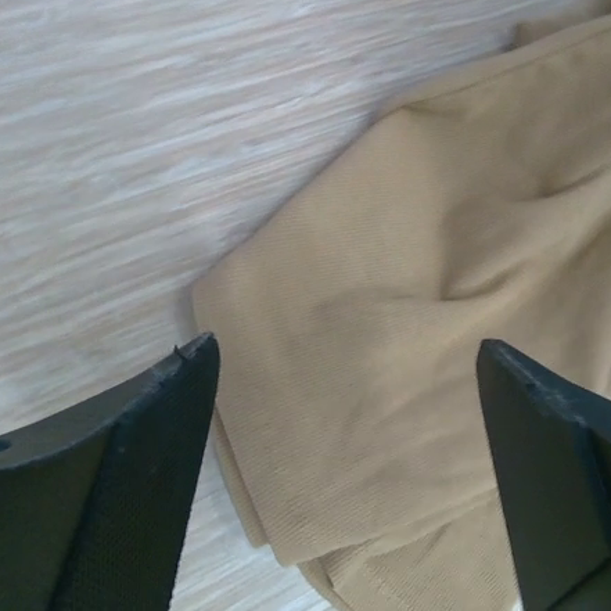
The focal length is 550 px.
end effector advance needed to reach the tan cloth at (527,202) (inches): 4
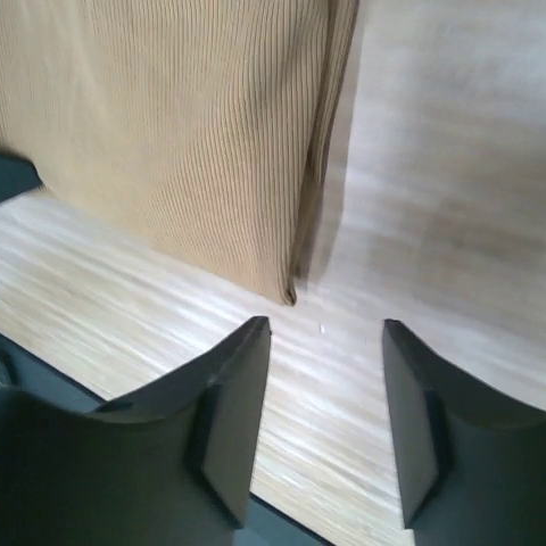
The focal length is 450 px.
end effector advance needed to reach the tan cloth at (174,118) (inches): 3
